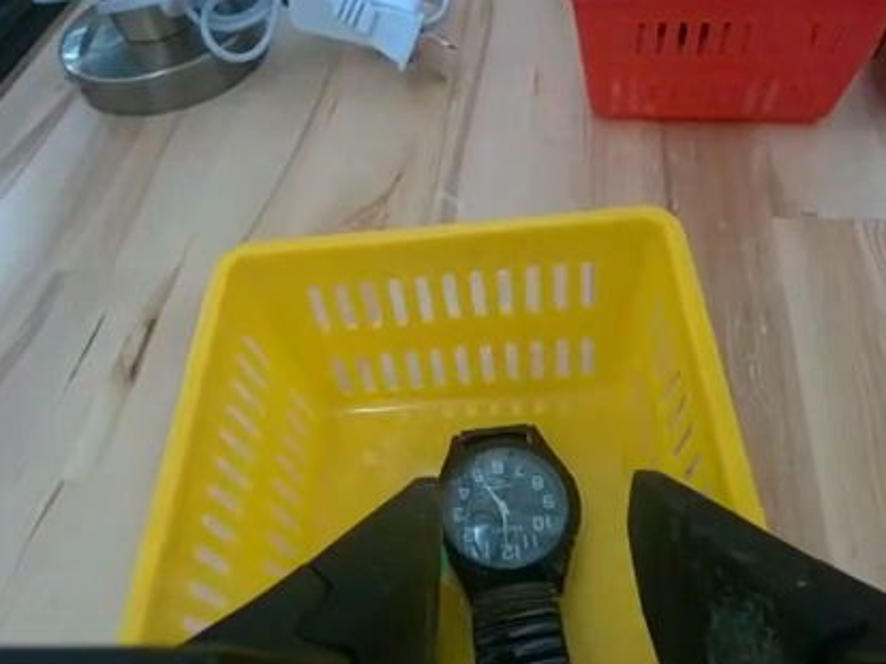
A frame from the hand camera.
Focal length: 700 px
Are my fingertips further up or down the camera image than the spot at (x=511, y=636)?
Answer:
up
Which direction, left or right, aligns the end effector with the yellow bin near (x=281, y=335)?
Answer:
left
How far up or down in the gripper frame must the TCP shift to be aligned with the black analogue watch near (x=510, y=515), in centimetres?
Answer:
down: 3.0
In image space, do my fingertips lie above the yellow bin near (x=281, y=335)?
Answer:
no
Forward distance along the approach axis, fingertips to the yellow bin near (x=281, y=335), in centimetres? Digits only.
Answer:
8.3
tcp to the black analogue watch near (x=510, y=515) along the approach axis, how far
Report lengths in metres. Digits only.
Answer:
0.049
